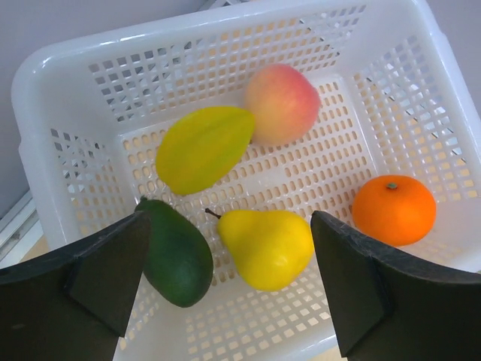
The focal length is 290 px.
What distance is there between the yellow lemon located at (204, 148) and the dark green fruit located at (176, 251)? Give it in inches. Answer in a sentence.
My estimate is 3.4 inches.

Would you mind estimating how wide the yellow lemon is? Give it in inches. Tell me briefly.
About 2.5 inches.

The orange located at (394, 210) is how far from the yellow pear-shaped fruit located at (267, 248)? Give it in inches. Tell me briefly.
roughly 4.9 inches

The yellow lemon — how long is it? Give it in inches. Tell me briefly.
Best guess, 3.8 inches.

